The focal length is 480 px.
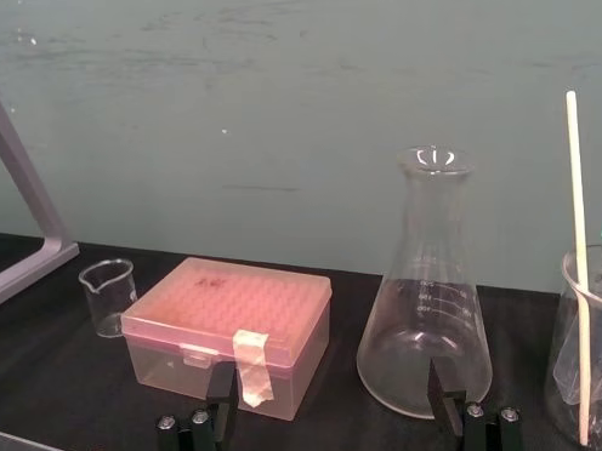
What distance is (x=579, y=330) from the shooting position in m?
0.261

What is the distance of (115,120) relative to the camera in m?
0.753

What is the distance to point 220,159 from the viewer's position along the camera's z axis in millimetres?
727

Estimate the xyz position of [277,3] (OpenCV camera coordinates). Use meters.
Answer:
(-0.031, -0.288, 0.606)

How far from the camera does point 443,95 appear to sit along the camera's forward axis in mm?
595

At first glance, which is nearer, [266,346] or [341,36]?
[266,346]

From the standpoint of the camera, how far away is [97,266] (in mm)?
375

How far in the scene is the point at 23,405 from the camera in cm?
31.0

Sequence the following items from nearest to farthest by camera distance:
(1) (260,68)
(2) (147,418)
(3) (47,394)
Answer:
1. (2) (147,418)
2. (3) (47,394)
3. (1) (260,68)

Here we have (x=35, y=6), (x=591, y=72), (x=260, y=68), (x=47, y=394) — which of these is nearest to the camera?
(x=47, y=394)

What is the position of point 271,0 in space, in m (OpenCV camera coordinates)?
(-0.039, -0.292, 0.607)

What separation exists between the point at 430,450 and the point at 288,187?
19.42 inches

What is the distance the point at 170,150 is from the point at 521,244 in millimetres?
534

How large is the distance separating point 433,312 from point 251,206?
508 millimetres

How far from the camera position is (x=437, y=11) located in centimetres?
55.7

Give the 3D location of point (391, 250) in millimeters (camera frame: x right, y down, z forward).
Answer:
(134, 37, 710)

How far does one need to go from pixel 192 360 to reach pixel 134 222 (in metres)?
0.600

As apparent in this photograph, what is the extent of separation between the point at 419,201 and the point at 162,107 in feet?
1.850

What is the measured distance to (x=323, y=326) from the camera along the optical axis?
0.324m

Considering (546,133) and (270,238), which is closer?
(546,133)

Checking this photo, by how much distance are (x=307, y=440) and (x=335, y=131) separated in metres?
0.460

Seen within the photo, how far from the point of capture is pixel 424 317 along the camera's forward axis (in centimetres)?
27.2

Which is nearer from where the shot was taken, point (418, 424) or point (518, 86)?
point (418, 424)
